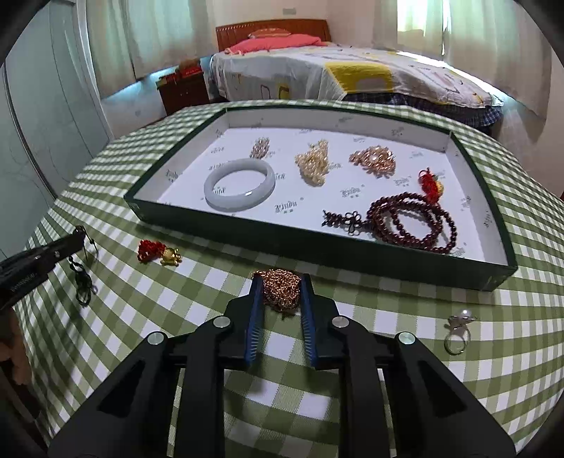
**When you look at this photo, can you tell me which of the two, the surface at 328,310 or the surface at 260,108, is positioned farther away from the camera that took it?
[A] the surface at 260,108 [B] the surface at 328,310**
[A]

**What's the depth of the red-and-gold charm located at 159,253 in this frame?
[A] 4 in [B] 10 in [C] 2 in [D] 6 in**
[D]

**Is the bed located at 353,77 farther from the camera than the tray located at 311,234, or is it the other way around?
[A] the tray [B] the bed**
[B]

**I need to know: is the surface at 296,201 over 20 in from the camera?
[A] Yes [B] No**
[B]

**How do the surface at 328,338 and the surface at 242,192 compare, which is closer to the camera?
[A] the surface at 328,338 [B] the surface at 242,192**
[A]

**Length of the straight line joining the bed located at 353,77 and the red-and-gold charm located at 159,253?
[A] 39 in [B] 70 in [C] 124 in [D] 22 in**
[D]

**Can you measure the surface at 296,201 to the tray located at 311,234?
[A] 3 in [B] 11 in [C] 6 in**
[A]

